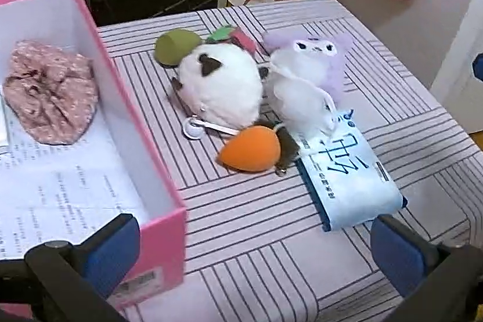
[request] Would moving the gripper leftward in the image take it from the orange egg-shaped soft toy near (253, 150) toward the blue-and-white packet near (350, 187)?
[reply] No.
[request] If this photo were flipped top-to-bottom, would the orange egg-shaped soft toy appear to the left or right of the blue-and-white packet near (350, 187)?
[reply] Left.
